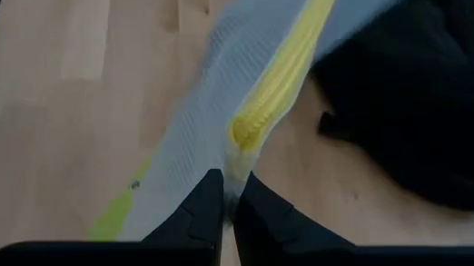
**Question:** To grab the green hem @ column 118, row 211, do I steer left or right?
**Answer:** left

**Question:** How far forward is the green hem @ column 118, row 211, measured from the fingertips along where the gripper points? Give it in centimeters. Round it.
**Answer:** 12

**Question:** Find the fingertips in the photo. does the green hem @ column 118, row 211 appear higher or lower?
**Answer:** lower

